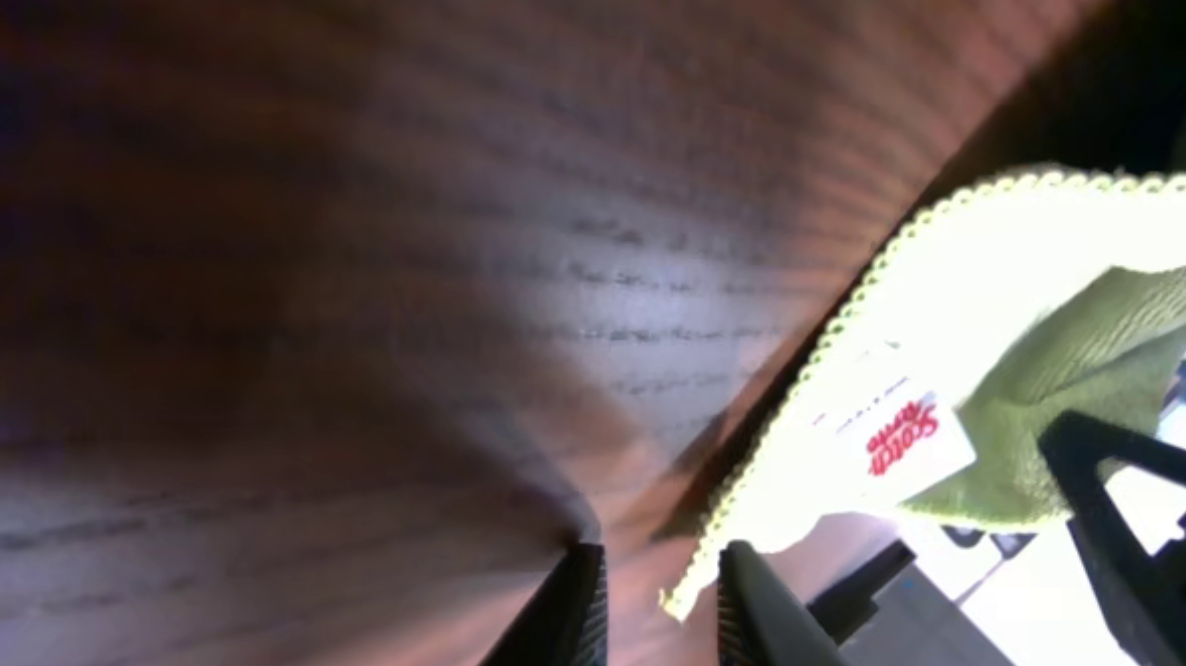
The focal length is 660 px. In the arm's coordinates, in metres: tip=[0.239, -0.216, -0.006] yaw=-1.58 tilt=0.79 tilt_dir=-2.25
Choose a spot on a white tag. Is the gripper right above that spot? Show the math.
White tag: at (887, 441)
Going straight down, the gripper lands at: (602, 517)
Offset right in the picture: about 0.069 m
Offset up in the picture: about -0.037 m, ignoring height (the point only appears above the landing spot because of the viewpoint)
Picture right, in the arm's axes = (cos(yaw), sin(yaw)) = (cos(-1.58), sin(-1.58)) = (-0.009, -1.000)
Picture up, in the arm's axes = (-sin(yaw), cos(yaw)) = (1.000, -0.009)
Move = offset right * picture right + offset up * picture up = 0.069 * (-0.009, -1.000) + (-0.037) * (1.000, -0.009) = (-0.038, -0.069) m
New position = tip + move = (0.239, -0.216) + (-0.038, -0.069) = (0.201, -0.285) m
Length of the move = sqrt((-0.038)^2 + (-0.069)^2) = 0.079 m
Lined up (within 0.02 m)? 0.079 >= 0.02, so no
